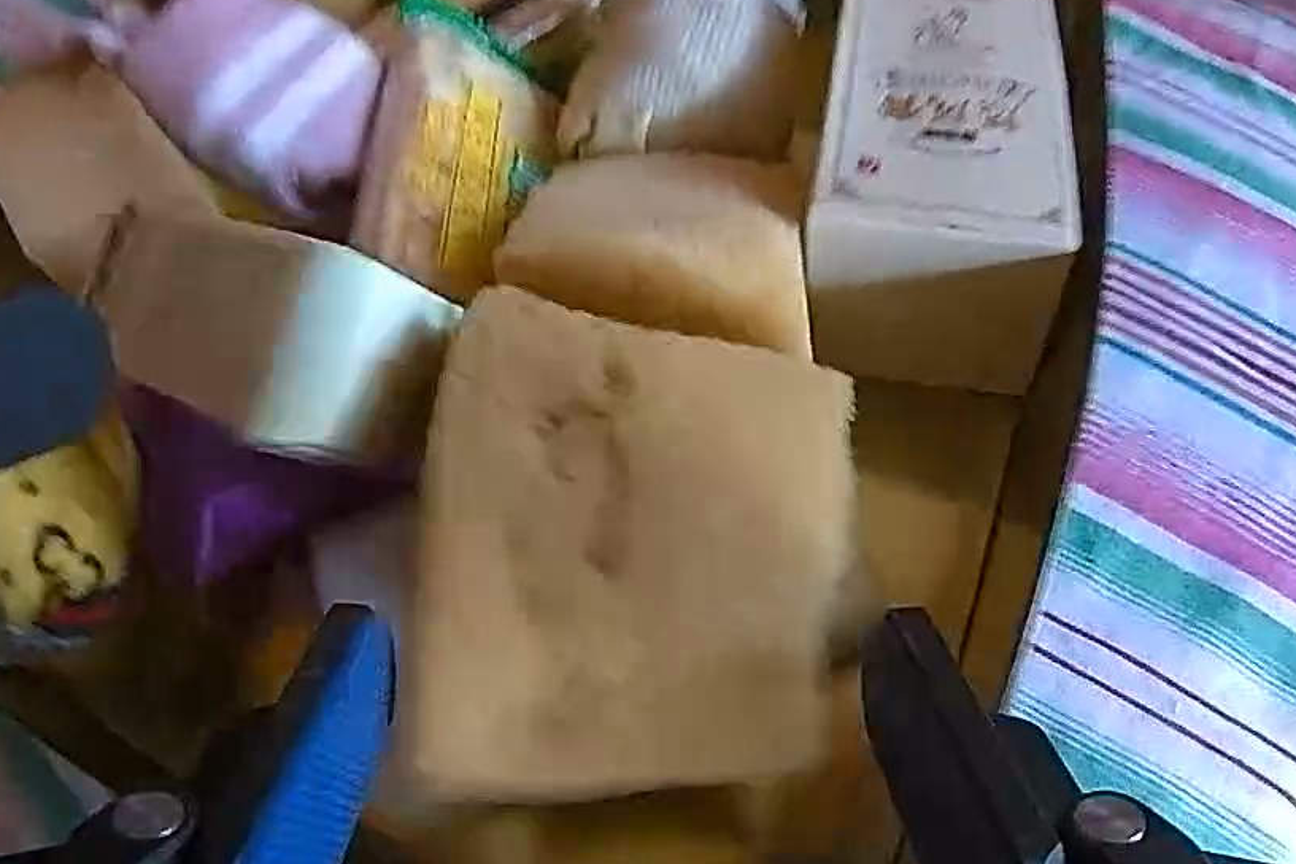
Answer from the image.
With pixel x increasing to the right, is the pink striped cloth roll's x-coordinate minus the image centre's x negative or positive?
Negative
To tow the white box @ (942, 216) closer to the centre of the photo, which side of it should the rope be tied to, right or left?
Left
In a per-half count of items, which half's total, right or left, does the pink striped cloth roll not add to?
Right
